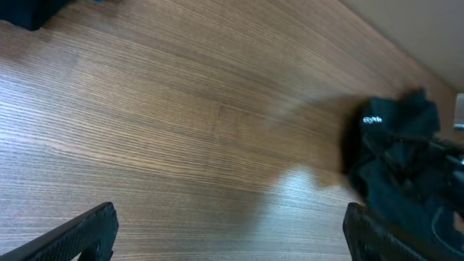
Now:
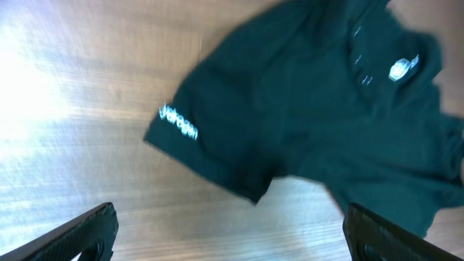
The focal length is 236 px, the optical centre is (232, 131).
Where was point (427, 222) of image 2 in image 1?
out of view
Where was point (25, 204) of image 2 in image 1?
hidden
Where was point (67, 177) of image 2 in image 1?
hidden
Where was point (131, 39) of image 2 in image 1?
[164, 102]
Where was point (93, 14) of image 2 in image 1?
[138, 79]
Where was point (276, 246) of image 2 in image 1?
out of view
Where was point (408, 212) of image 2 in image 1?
out of view
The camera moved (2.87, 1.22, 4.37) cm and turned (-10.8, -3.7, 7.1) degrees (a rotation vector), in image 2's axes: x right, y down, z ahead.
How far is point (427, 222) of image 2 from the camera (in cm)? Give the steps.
Match in image 1: out of view, so can't triangulate
Estimated depth ≈ 44.6 cm
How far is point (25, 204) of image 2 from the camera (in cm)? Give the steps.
Match in image 1: hidden, so can't triangulate
Estimated depth ≈ 19.4 cm
